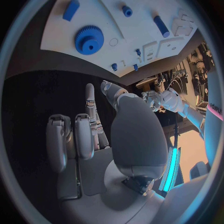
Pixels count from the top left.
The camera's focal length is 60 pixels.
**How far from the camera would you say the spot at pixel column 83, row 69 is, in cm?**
Looks like 20.8 cm.

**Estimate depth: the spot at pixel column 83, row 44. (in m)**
Roughly 0.087 m from the viewpoint.

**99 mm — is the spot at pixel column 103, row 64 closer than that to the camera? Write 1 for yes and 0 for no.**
0

